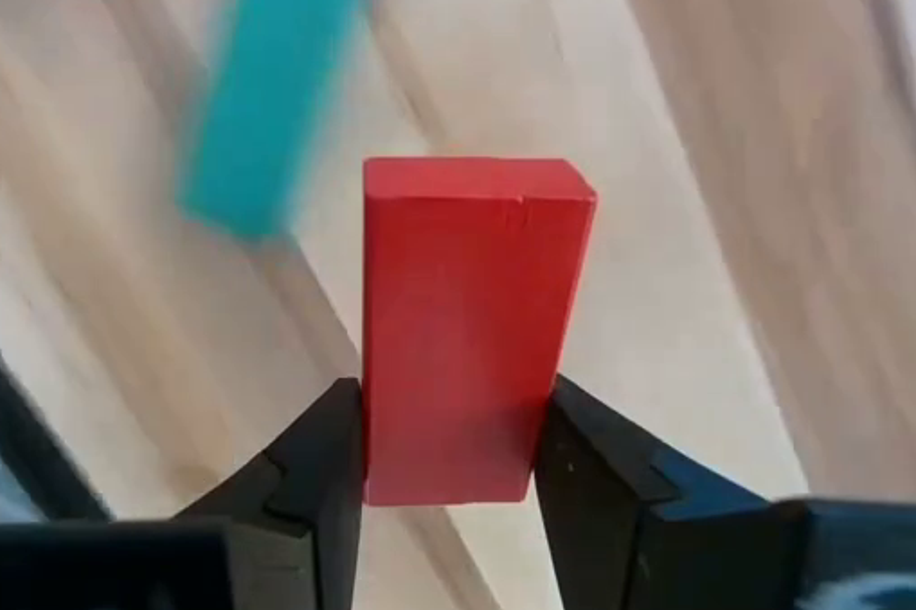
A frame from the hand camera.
The red block seen at (475, 326) has a width of 0.029m.
